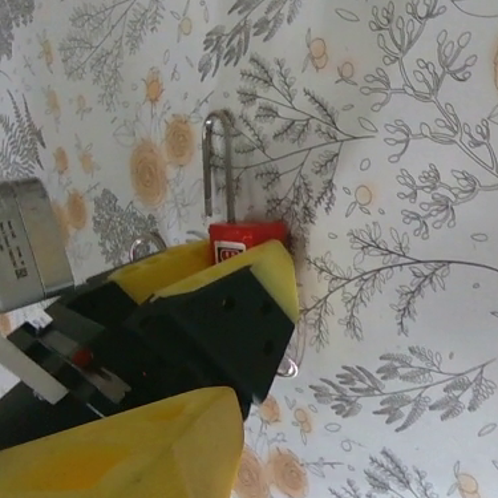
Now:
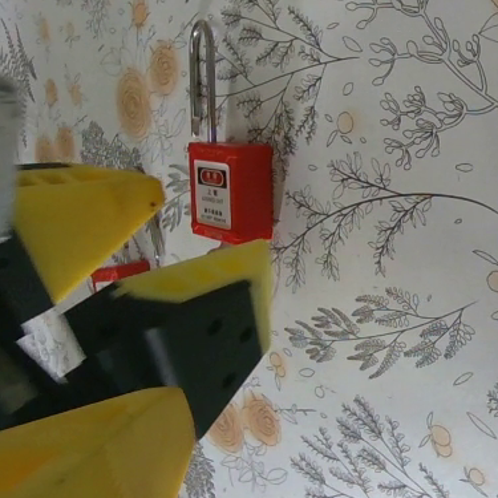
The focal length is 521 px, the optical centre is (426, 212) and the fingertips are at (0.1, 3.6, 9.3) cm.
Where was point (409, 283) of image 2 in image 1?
[431, 342]
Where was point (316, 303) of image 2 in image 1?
[340, 361]
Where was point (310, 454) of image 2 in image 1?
out of view
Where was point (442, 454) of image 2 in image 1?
out of view
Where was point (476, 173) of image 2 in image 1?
[490, 242]
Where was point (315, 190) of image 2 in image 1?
[336, 256]
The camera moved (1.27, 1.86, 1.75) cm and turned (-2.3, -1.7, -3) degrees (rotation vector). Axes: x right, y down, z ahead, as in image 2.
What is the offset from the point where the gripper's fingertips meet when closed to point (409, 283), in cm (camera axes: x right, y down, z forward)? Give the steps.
In image 1: (431, 342)
Lens distortion: small
Without the rotation = (431, 342) rotated by (2.3, 1.7, 3) degrees = (440, 321)
Disparity in y = 321 - 283 = 38 px
Pixels from centre = 321 - 212 = 109 px
Depth = (focal length × move down - pixels from centre × move ahead) / disparity = (521 × 1.86 - 109 × 1.75) / 38 = (969.06 - 190.75) / 38 = 778.31 / 38 = 20.5 cm
Right of the camera = (x - centre x) × depth / focal length = (409 - 426) × 20.5 / 521 = -0.7 cm
Down from the camera = (y - centre y) × depth / focal length = (283 - 212) × 20.5 / 521 = 2.8 cm
From the fingertips = (right, down, depth) - fingertips = (-0.7, 2.8, 20.5) - (0.1, 3.6, 9.3) = (-0.8, -0.8, 11.2) cm
Between the fingers? no
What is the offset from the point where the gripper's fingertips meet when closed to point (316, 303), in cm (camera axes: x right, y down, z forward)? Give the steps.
In image 1: (340, 361)
Lens distortion: small
Without the rotation = (340, 361) rotated by (2.3, 1.7, 3) degrees = (350, 334)
Disparity in x = 350 - 316 = 34 px
Pixels from centre = 350 - 426 = -76 px
Depth = (focal length × move right - pixels from centre × move ahead) / disparity = (521 × 1.27 - (-76) × 1.75) / 34 = (661.67 - (-133)) / 34 = 794.67 / 34 = 23.4 cm
Right of the camera = (x - centre x) × depth / focal length = (316 - 426) × 23.4 / 521 = -4.9 cm
Down from the camera = (y - centre y) × depth / focal length = (303 - 212) × 23.4 / 521 = 4.1 cm
From the fingertips = (right, down, depth) - fingertips = (-4.9, 4.1, 23.4) - (0.1, 3.6, 9.3) = (-5.0, 0.5, 14.1) cm
Between the fingers? no
